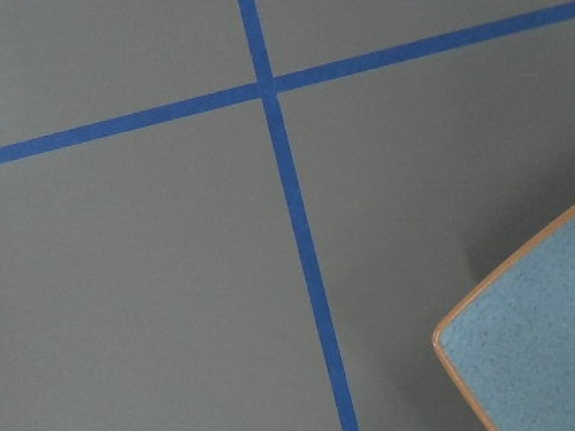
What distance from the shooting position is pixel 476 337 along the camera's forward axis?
320 millimetres

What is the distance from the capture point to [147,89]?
1.278ft

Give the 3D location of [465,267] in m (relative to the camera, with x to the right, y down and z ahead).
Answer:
(0.108, 0.032, 0.382)

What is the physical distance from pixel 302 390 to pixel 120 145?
7.45 inches

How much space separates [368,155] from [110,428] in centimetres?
23.4

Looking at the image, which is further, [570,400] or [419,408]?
[419,408]

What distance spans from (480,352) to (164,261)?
0.191 meters

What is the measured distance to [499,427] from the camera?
1.049 feet

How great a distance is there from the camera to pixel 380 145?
15.20 inches

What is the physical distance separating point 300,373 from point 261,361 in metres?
0.025

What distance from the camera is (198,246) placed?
0.385 meters

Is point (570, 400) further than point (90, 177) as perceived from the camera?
No

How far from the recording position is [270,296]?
0.382m

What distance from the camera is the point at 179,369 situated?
38.1cm

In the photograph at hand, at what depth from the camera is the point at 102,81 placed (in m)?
0.390

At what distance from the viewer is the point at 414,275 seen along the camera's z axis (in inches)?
15.03

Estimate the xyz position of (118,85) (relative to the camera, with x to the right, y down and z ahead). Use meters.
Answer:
(-0.105, -0.081, 0.390)

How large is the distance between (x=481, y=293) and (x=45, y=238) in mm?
261

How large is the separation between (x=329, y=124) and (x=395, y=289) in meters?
0.109

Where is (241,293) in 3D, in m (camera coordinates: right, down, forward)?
(-0.029, 0.048, 0.383)

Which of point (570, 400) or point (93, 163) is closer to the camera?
point (570, 400)
